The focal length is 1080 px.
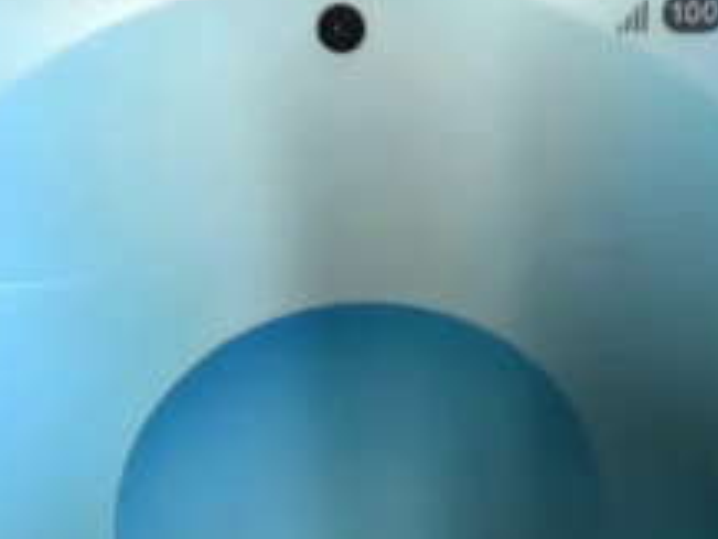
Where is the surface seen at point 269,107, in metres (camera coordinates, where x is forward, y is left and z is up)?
(0.084, 0.007, 0.012)

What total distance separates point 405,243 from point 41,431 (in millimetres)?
34

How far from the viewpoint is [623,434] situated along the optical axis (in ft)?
0.299

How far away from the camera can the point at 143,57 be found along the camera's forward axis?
8.3 centimetres

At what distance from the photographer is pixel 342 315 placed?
0.287 ft

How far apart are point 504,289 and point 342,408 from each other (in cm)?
1.7

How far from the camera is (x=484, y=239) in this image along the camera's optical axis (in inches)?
3.41

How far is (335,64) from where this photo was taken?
0.274 feet

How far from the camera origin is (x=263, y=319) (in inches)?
3.45

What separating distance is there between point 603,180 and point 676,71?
0.40 inches

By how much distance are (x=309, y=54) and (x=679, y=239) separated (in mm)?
34

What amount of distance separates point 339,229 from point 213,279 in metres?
0.011

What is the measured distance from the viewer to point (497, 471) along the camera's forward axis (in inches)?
3.58

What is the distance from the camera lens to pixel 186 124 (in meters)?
0.084

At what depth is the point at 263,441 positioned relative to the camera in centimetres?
9.0

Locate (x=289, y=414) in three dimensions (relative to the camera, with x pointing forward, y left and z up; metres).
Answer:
(0.089, 0.006, -0.012)

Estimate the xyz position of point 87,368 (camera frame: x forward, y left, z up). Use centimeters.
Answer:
(8.8, 2.2, -0.8)
